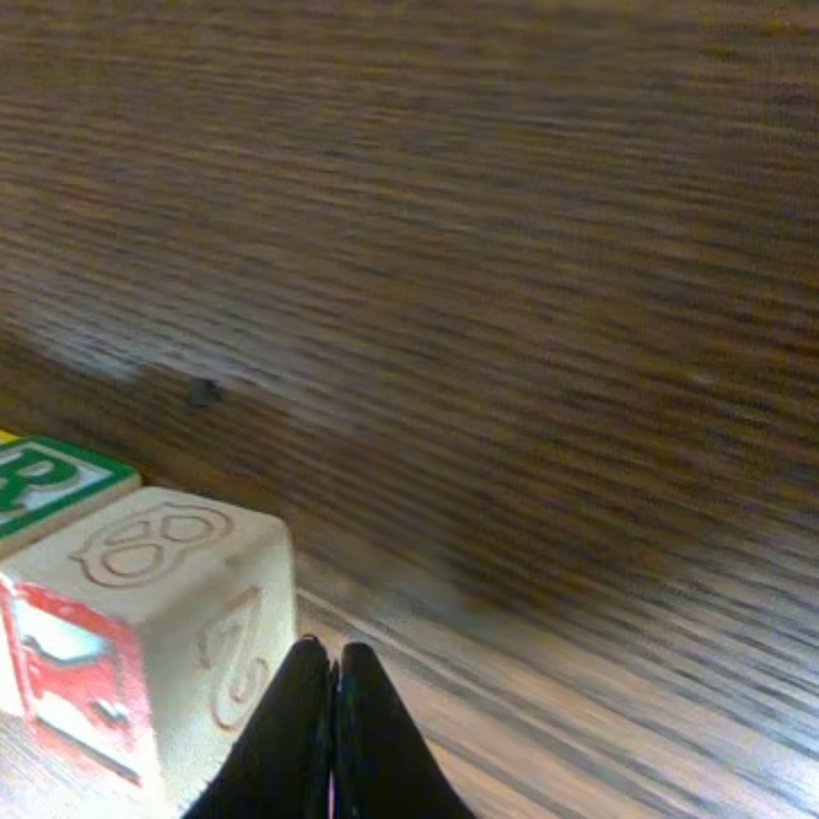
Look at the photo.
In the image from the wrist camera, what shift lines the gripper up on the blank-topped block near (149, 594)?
22 millimetres to the left and 11 millimetres up
